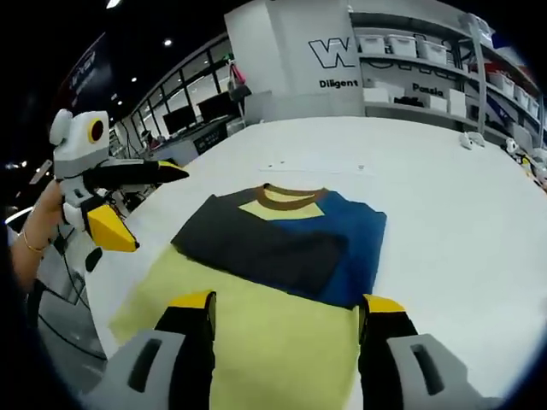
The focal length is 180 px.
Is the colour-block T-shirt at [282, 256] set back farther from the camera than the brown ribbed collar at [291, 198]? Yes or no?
no
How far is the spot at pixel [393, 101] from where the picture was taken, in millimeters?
1386 mm
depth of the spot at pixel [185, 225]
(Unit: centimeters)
32.4 cm
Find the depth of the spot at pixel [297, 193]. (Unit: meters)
0.339 m
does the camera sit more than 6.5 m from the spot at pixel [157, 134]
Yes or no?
no
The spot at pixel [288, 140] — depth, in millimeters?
616 mm
